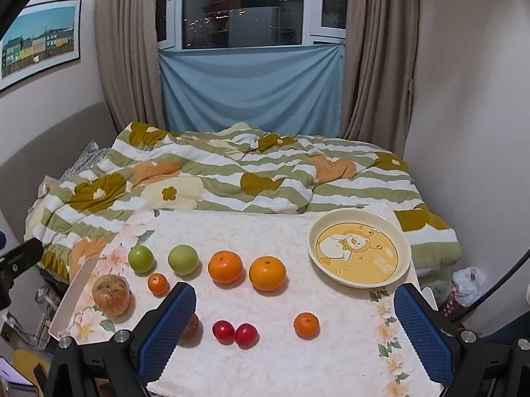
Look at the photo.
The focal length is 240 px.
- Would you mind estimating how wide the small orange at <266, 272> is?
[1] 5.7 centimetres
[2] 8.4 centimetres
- 1
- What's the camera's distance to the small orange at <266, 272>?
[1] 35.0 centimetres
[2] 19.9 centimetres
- 1
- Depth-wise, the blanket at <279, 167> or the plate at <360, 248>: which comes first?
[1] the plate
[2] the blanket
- 1
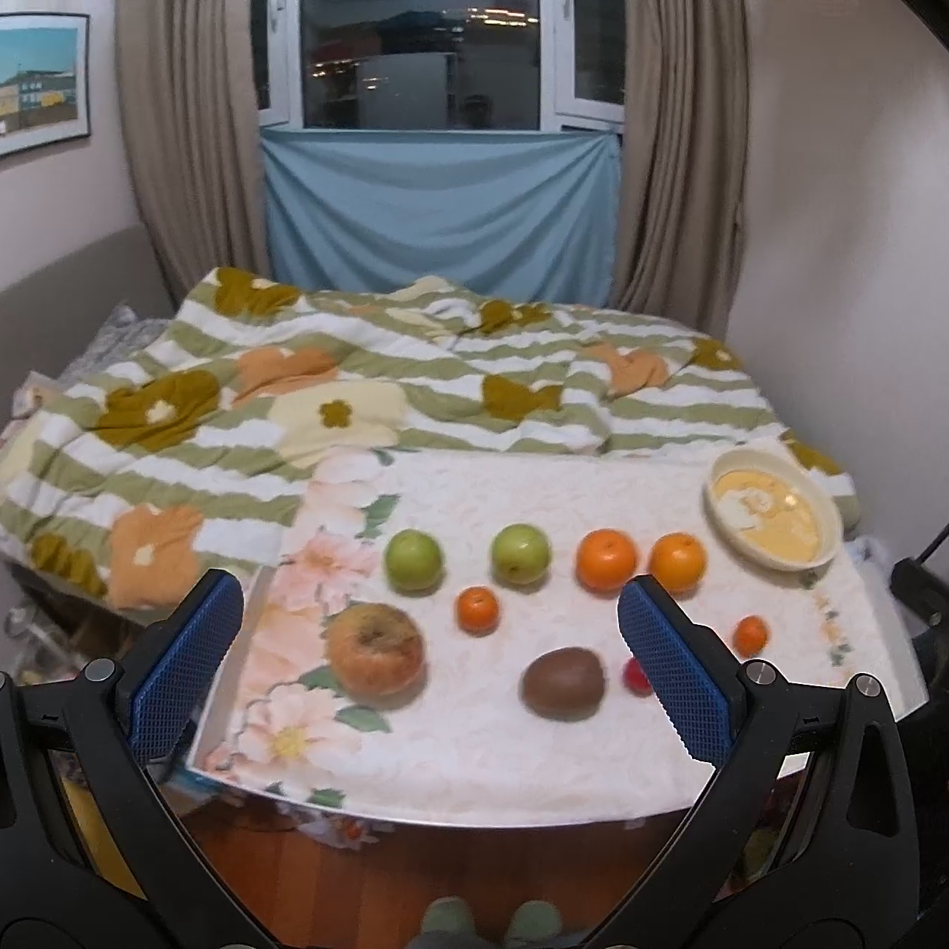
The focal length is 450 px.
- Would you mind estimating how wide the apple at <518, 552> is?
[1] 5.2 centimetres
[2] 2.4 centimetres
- 1
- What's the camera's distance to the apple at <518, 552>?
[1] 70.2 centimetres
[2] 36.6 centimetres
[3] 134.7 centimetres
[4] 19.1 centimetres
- 2
